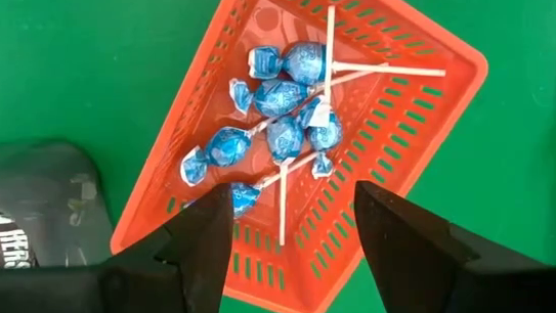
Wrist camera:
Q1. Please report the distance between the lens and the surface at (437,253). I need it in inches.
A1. Around 2.6in.

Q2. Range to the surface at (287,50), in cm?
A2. Maybe 18.1cm.

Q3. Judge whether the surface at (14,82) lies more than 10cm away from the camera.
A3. Yes

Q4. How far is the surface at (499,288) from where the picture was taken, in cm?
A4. Its depth is about 5.3cm.

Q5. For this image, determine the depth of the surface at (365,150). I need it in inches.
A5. Looks like 7.5in.

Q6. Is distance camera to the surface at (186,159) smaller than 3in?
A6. No

